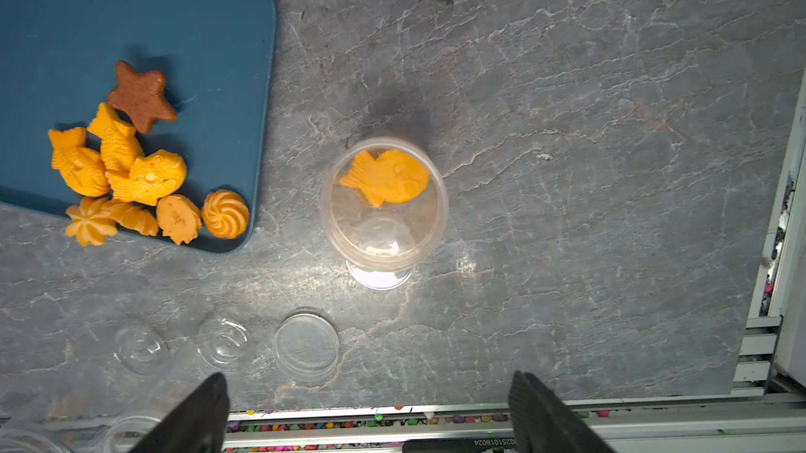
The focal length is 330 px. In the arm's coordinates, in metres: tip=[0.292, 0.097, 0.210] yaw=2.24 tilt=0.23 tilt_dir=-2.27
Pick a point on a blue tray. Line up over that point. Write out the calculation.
Blue tray: pixel (26, 7)
Going straight down, the gripper lands at: (380, 213)
Offset right in the picture ≈ -0.289 m
Offset up in the picture ≈ 0.156 m
Picture right, in the arm's axes = (cos(yaw), sin(yaw)) = (cos(2.24), sin(2.24)) = (-0.620, 0.784)
Picture up, in the arm's axes = (-sin(yaw), cos(yaw)) = (-0.784, -0.620)
Move = offset right · picture right + offset up · picture up = -0.289 · (-0.620, 0.784) + 0.156 · (-0.784, -0.620) = (0.057, -0.323) m
Target = tip + move = (0.292, 0.097) + (0.057, -0.323) = (0.349, -0.226) m
Length of the move = √(0.057² + (-0.323)²) = 0.328 m
Lined up before moving (within 0.02 m)? 0.328 ≥ 0.02, so no
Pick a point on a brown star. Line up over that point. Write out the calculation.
Brown star: pixel (136, 96)
Going straight down, the gripper lands at: (380, 213)
Offset right in the picture ≈ -0.194 m
Offset up in the picture ≈ 0.091 m
Picture right, in the arm's axes = (cos(yaw), sin(yaw)) = (cos(2.24), sin(2.24)) = (-0.620, 0.784)
Picture up, in the arm's axes = (-sin(yaw), cos(yaw)) = (-0.784, -0.620)
Move = offset right · picture right + offset up · picture up = -0.194 · (-0.620, 0.784) + 0.091 · (-0.784, -0.620) = (0.049, -0.209) m
Target = tip + move = (0.292, 0.097) + (0.049, -0.209) = (0.341, -0.112) m
Length of the move = √(0.049² + (-0.209)²) = 0.215 m
Lined up before moving (within 0.02 m)? 0.215 ≥ 0.02, so no
